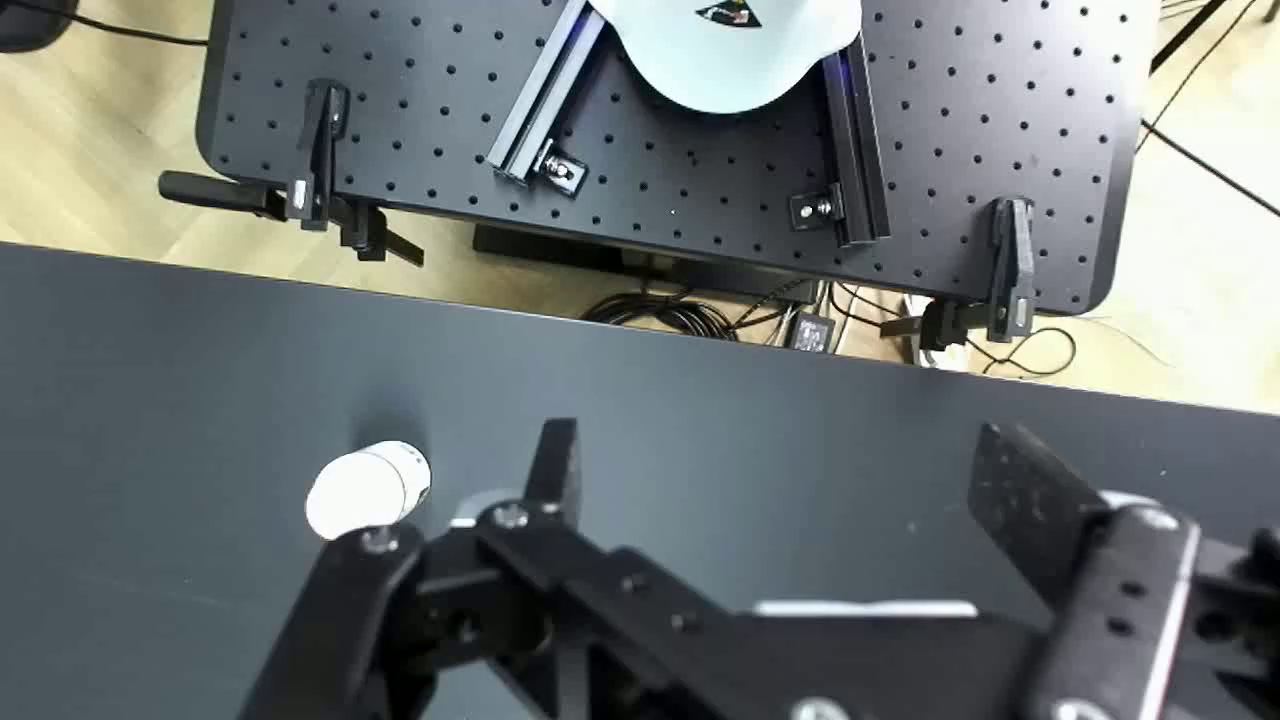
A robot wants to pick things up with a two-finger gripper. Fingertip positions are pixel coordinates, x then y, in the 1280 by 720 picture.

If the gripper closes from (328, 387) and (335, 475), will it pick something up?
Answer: No

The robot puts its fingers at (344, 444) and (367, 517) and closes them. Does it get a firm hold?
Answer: Yes

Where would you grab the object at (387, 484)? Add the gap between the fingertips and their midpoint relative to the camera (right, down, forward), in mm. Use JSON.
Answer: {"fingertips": [[359, 436], [370, 523]], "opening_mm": 59, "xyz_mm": [-186, 78, 489]}

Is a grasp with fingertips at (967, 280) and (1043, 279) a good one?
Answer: Yes

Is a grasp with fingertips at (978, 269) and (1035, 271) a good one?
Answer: Yes

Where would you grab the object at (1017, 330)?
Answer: [[973, 277], [1040, 281]]

